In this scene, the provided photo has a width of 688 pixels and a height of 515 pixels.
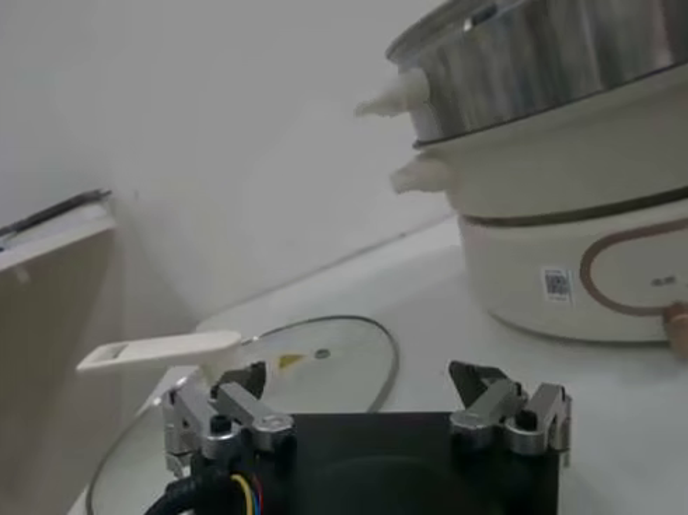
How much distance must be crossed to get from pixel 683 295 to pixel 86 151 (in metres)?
0.734

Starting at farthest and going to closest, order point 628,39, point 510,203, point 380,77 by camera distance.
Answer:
point 380,77
point 510,203
point 628,39

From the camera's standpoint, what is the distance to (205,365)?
39.0 centimetres

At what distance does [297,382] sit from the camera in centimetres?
37.5

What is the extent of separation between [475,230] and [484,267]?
29 millimetres

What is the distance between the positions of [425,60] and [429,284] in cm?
27.1

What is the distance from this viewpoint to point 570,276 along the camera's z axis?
27.2cm

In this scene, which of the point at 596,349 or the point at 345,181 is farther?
the point at 345,181

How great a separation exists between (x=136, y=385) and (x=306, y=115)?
0.529 m

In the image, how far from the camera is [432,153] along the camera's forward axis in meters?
0.321

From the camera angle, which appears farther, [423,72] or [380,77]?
[380,77]

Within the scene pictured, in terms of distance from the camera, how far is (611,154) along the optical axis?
23.5cm

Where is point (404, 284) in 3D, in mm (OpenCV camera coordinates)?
(70, 32, 538)

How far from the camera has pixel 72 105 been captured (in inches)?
25.94

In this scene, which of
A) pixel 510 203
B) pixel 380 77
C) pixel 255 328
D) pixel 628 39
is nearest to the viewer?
pixel 628 39

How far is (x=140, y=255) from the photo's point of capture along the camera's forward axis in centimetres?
72.3

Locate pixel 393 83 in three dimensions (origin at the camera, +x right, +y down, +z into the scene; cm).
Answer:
(3.2, -11.6, 30.7)

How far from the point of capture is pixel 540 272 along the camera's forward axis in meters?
0.287

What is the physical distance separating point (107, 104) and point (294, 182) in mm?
294

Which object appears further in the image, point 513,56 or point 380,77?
point 380,77

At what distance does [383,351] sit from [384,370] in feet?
0.105

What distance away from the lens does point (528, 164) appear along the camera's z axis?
0.263 m

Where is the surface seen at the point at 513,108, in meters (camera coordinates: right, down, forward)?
(0.093, -0.082, 0.254)
